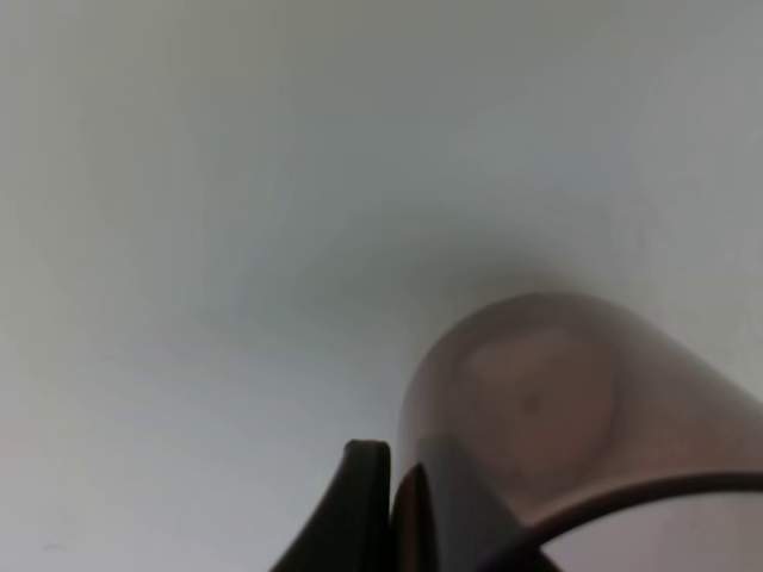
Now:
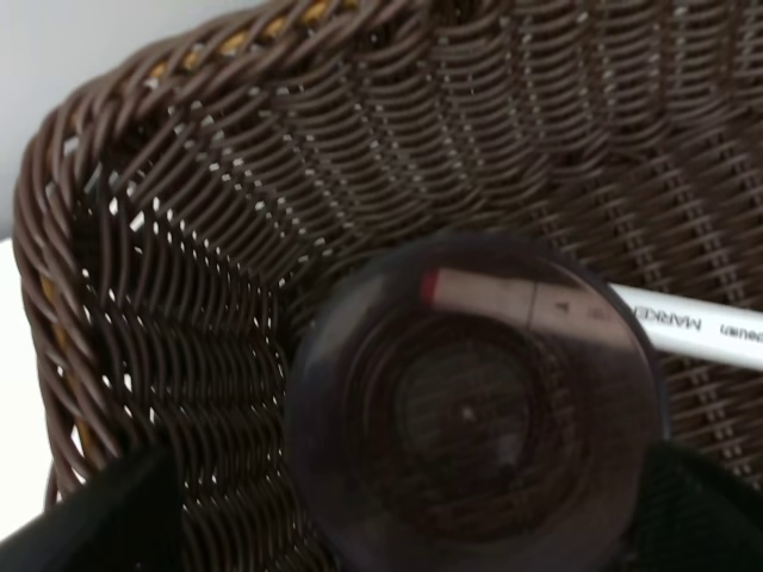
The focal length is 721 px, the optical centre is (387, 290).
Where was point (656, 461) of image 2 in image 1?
on the gripper
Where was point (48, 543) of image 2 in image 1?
on the gripper
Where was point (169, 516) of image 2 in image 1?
on the gripper
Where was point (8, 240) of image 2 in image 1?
out of view
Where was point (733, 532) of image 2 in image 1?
on the gripper
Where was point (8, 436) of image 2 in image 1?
out of view
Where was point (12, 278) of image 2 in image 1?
out of view
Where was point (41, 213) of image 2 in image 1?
out of view
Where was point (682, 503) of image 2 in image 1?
on the gripper
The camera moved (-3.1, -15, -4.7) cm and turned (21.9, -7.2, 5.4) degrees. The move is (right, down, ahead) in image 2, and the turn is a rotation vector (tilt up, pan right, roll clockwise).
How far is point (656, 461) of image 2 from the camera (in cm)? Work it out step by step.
Same point in image 1: it moves with the camera, so can't triangulate
Depth by eye ≈ 11.4 cm
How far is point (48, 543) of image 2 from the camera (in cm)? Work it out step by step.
Same point in image 1: it moves with the camera, so can't triangulate
Depth by eye ≈ 8.8 cm
